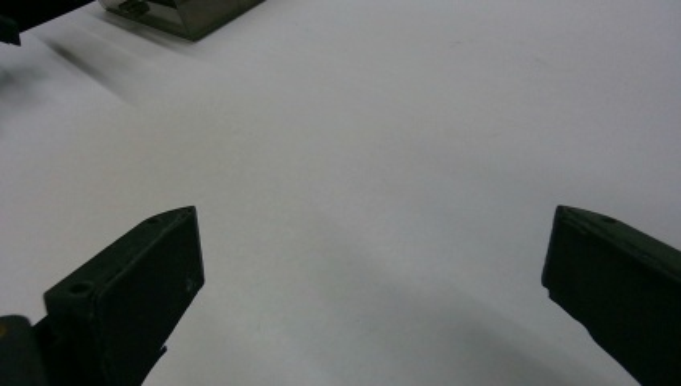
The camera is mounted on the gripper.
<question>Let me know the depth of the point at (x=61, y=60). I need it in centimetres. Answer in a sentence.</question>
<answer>I'd say 38 centimetres.</answer>
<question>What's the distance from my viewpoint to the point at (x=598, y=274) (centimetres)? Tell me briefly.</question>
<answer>7 centimetres, roughly.</answer>
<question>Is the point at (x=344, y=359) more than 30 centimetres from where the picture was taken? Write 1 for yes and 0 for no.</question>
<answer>0</answer>
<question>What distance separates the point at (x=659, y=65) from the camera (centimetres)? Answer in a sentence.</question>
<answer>The depth is 20 centimetres.</answer>
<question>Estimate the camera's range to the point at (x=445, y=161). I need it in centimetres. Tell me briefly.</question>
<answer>18 centimetres.</answer>
